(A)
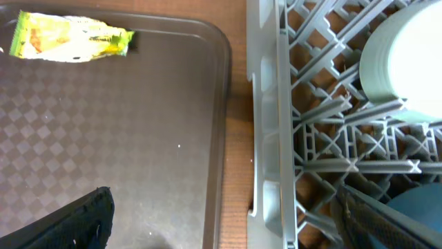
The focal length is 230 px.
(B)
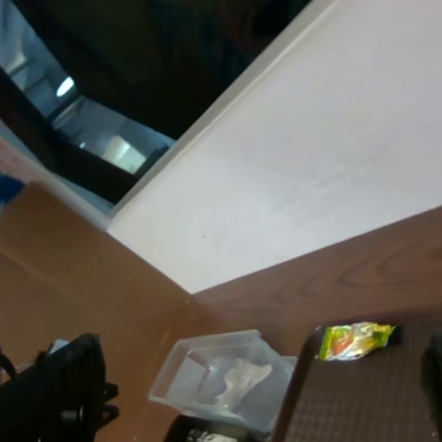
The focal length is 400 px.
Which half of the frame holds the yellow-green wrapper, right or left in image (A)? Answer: Left.
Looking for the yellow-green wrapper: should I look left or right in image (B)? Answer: Right.
